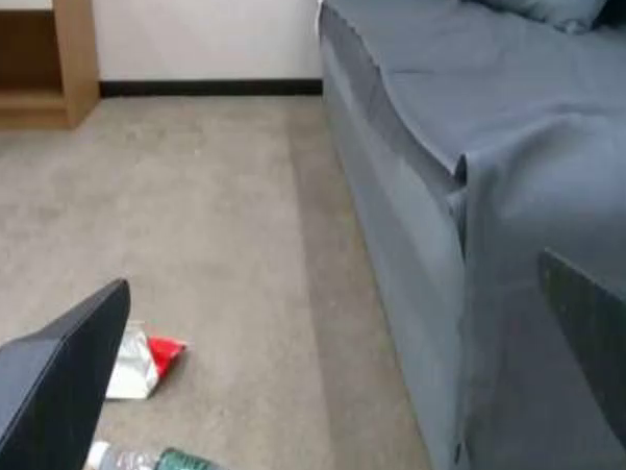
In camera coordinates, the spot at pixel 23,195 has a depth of 1190 mm.
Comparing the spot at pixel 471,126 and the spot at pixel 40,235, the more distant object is the spot at pixel 40,235.
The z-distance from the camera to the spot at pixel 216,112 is 1748 mm.
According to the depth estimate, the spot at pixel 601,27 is 1090 mm from the camera.
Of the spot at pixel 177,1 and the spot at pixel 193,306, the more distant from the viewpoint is the spot at pixel 177,1.
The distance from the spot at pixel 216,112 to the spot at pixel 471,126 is 1334 mm.
